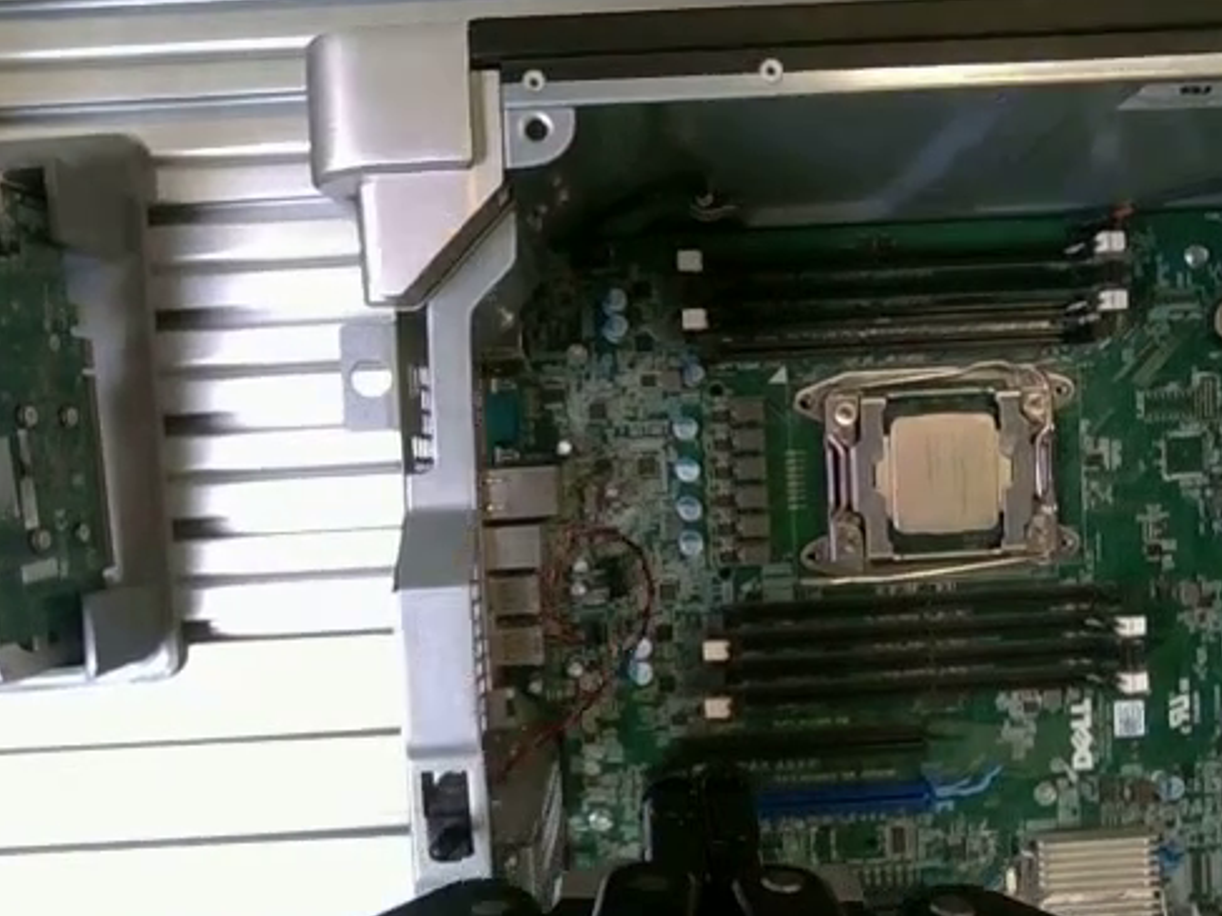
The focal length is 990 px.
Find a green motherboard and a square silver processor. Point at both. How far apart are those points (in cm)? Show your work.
Green motherboard: at (1032, 698), depth: about 36.3 cm
Square silver processor: at (942, 452), depth: about 35.2 cm
Difference across the image: about 9.7 cm
Depth difference = 36.3 - 35.2 = 1.1 cm
Total distance = sqrt(difference across the image^2 + depth difference^2) = sqrt(9.7^2 + 1.1^2) = 9.8 cm
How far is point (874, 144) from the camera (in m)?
0.27
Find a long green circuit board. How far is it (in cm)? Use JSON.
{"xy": [1178, 420], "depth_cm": 35.7}
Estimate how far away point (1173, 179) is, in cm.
31.8
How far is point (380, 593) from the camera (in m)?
0.38
